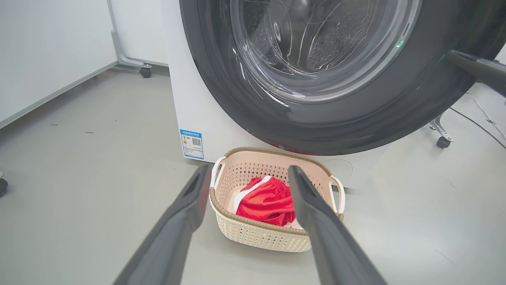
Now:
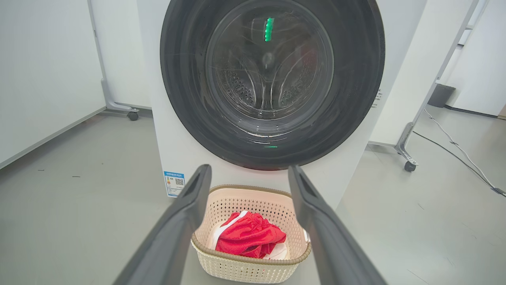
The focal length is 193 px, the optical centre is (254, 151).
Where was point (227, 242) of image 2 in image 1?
[248, 207]
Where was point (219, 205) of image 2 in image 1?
[239, 169]
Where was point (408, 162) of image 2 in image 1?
[442, 137]
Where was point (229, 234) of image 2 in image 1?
[252, 199]
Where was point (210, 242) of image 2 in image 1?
[231, 205]
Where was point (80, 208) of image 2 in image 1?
[94, 164]
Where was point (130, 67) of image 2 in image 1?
[141, 17]
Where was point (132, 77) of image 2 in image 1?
[144, 29]
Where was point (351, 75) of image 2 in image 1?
[421, 13]
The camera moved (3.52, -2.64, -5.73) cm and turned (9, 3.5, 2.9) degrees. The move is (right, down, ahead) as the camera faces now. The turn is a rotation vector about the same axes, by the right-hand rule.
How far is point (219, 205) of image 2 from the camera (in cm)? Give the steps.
Same point in image 1: (239, 169)
Lens distortion: small
With the camera's turn undone = (239, 169) rotated by (-9, -3.5, -2.9) degrees = (228, 202)
Shift in x = 228 - 219 = 9 px, too small to triangulate
Depth: about 55.6 cm
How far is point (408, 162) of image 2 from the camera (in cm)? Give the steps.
Same point in image 1: (442, 137)
Lens distortion: too large to triangulate
Depth: about 106.9 cm
